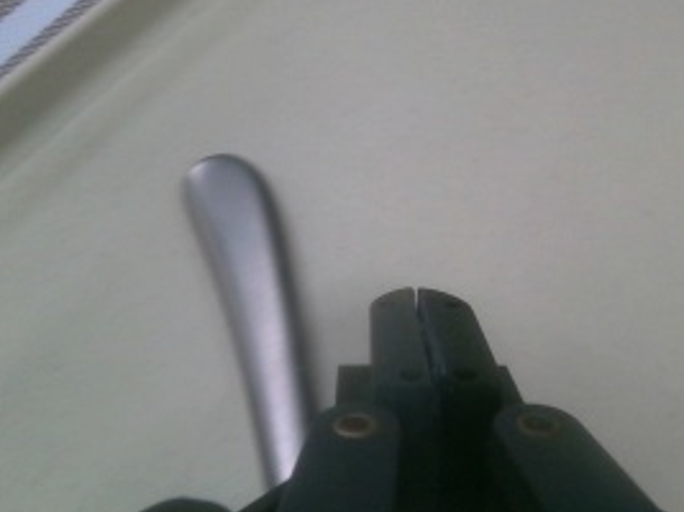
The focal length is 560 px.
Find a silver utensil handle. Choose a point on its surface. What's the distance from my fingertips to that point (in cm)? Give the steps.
Where the fingertips would meet: pixel (411, 334), depth ≈ 11.2 cm
Silver utensil handle: pixel (247, 295), depth ≈ 11.8 cm
Forward = object depth − fingertip depth = 11.8 − 11.2 = 0.6 cm
Right of the fingertips ≈ -3.4 cm
Down from the fingertips ≈ -0.8 cm
Straight-line distance = √(forward² + right² + down²) = √(0.6² + (-3.4)² + (-0.8)²) = 3.5 cm
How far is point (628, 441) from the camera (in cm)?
11.3
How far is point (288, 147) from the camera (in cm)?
13.1
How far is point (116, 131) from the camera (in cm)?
12.9
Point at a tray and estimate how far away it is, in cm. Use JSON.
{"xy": [649, 188], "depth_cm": 13.5}
